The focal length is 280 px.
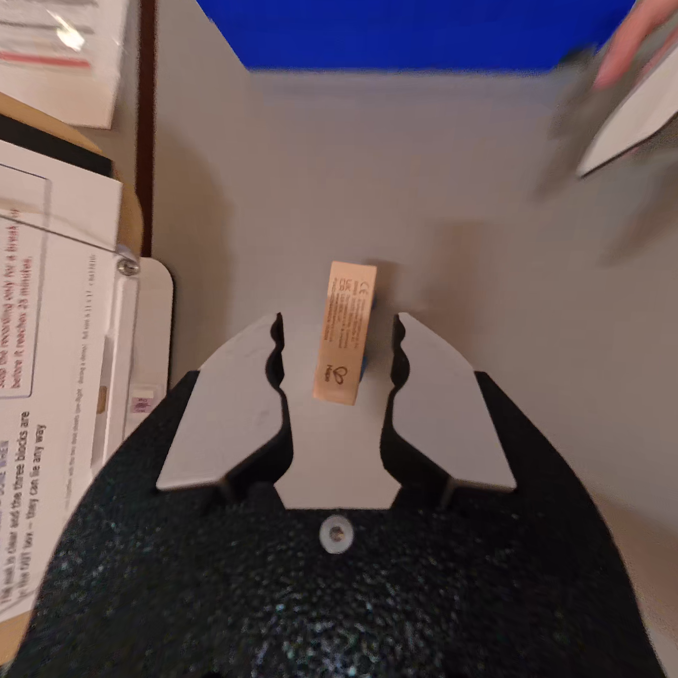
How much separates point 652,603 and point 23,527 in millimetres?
487

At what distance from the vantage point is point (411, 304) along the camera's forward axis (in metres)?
0.264

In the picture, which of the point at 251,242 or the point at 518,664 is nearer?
the point at 518,664

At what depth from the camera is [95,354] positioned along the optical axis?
0.186m

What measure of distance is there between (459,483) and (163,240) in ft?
1.116

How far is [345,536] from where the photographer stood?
0.051 m

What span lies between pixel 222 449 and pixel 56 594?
32mm

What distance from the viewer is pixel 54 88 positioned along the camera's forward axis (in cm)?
29.7

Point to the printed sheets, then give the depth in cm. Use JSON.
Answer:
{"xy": [44, 293], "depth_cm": 16.6}

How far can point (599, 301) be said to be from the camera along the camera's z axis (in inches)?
9.46

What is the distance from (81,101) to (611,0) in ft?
1.479

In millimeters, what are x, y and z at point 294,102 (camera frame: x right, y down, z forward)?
(-42, -221, 266)

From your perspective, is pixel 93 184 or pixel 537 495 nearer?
pixel 537 495

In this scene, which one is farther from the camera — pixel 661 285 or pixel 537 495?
pixel 661 285

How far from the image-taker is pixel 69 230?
169 mm

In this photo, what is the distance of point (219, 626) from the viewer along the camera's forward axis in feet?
0.130

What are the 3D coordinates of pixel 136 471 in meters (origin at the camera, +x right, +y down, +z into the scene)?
(-0.044, 0.029, 0.062)

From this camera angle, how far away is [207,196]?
285 mm
